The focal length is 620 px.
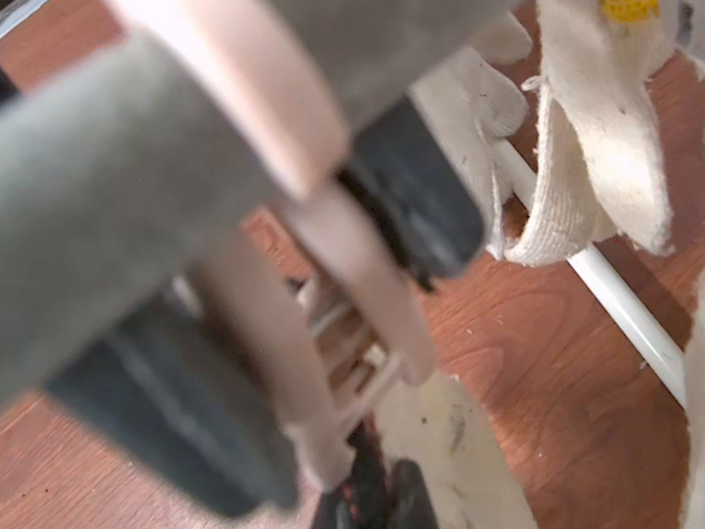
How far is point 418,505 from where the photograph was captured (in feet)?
0.293

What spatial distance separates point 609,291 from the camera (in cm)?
27.7

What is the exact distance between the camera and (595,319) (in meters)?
0.290

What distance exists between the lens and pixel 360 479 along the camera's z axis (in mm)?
86

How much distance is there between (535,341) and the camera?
299mm

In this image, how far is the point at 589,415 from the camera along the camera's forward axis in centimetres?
28.1

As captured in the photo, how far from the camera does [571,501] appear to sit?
27.6cm
